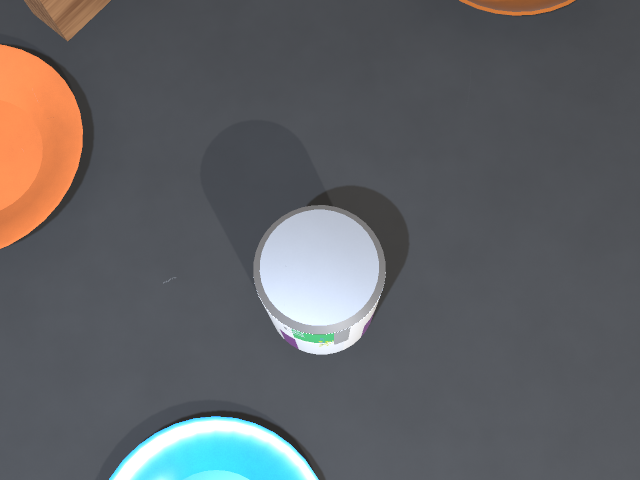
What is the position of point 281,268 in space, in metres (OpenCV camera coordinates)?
(-0.021, 0.016, 0.376)

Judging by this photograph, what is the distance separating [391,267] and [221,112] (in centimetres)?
17.6

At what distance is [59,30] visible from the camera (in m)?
0.528

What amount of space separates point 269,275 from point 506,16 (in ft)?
1.026

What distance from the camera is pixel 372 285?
0.373 metres

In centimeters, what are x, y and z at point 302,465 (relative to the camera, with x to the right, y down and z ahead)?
(-1.1, 14.5, 43.9)

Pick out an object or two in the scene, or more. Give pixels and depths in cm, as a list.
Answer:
- can [320, 277]: 37.4 cm

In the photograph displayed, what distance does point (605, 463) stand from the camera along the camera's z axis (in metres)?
0.450

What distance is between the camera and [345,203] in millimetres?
502

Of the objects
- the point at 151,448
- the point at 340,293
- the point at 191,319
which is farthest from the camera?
the point at 191,319

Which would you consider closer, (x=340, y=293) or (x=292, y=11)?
(x=340, y=293)

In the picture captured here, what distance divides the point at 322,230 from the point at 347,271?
27 mm

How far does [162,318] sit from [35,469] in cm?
12.8

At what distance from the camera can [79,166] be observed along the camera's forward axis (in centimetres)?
51.3

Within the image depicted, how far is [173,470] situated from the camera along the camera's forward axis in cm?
44.5

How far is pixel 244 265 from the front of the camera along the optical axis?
19.30 inches

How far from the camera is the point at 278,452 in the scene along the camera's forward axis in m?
0.442

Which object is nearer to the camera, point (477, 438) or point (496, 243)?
point (477, 438)
